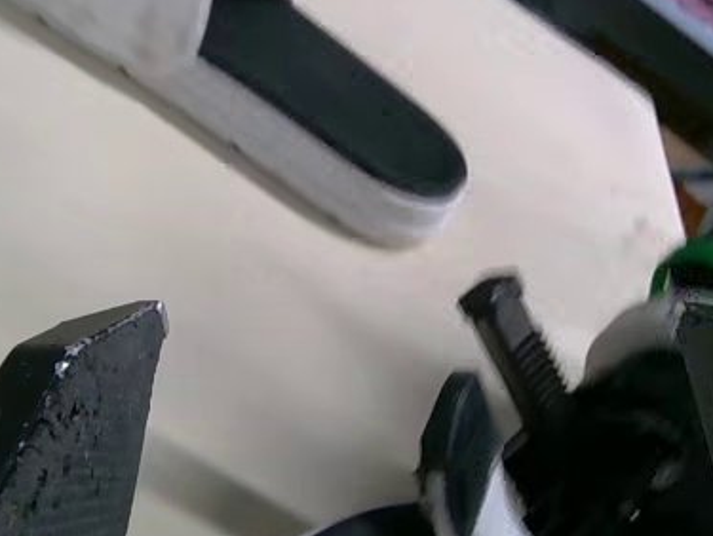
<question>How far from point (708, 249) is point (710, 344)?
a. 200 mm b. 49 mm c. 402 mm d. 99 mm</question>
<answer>d</answer>
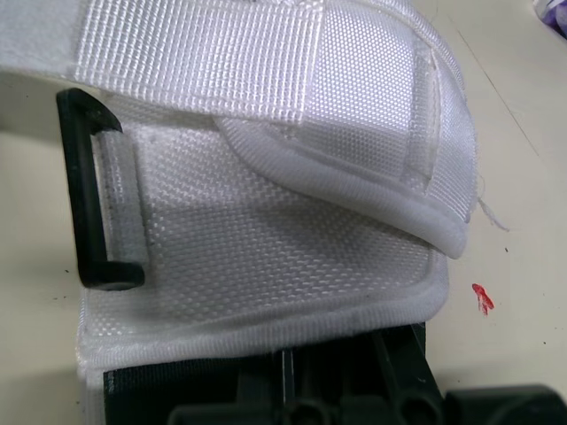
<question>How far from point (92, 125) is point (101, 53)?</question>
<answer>14 mm.</answer>
